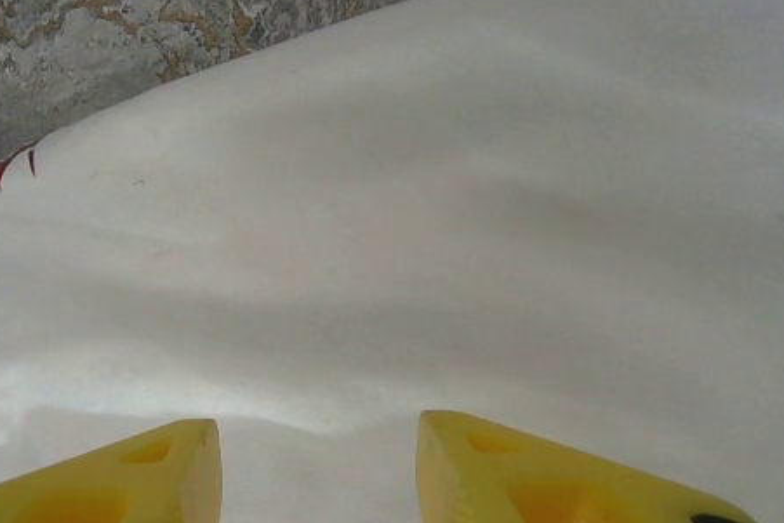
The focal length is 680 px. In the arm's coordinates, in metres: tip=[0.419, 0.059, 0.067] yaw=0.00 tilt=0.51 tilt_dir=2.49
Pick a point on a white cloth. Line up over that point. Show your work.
White cloth: pixel (550, 197)
Spot straight below the gripper: (416, 331)
Error right in the picture ≈ 0.026 m
Error up in the picture ≈ 0.029 m
Picture right, in the arm's axes = (cos(yaw), sin(yaw)) = (cos(0.00), sin(0.00)) = (1.000, 0.000)
Picture up, in the arm's axes = (-sin(yaw), cos(yaw)) = (0.000, 1.000)
Move = error right × picture right + error up × picture up = 0.026 × (1.000, 0.000) + 0.029 × (0.000, 1.000) = (0.026, 0.029) m
Target = tip + move = (0.419, 0.059) + (0.026, 0.029) = (0.445, 0.088) m
Length of the move = √(0.026² + 0.029²) = 0.039 m
Already lined up (within 0.02 m)? 0.039 ≥ 0.02, so no
